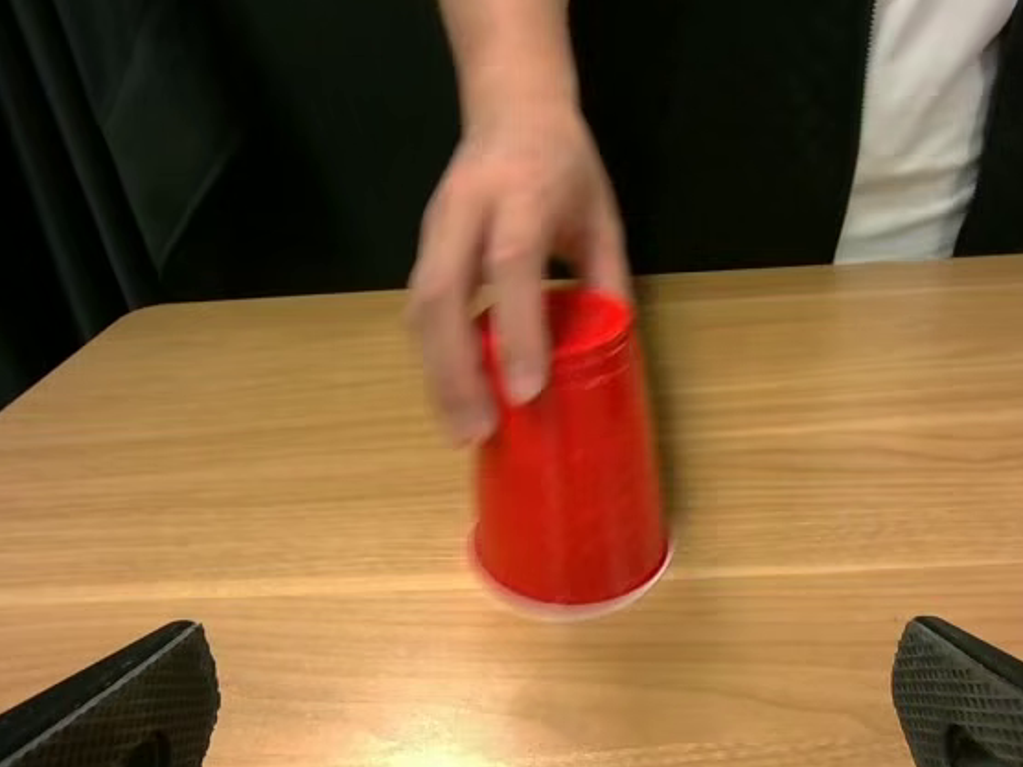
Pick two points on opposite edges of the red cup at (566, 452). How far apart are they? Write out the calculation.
Physical size ≈ 7.0 cm
Opposite edges: (477, 466), (652, 440)
Size in the image = √((652 - 477)² + (466 - 440)²) = 177 px
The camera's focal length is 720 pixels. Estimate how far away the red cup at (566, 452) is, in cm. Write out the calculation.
Distance = focal length × physical size / size in the image = 720 × 7.0 / 177 = 28.5 cm
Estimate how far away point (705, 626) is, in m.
0.289
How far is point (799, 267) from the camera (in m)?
0.601
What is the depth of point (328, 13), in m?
0.577
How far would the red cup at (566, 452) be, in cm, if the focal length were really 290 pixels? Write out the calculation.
Distance = focal length × physical size / size in the image = 290 × 7.0 / 177 = 11.5 cm
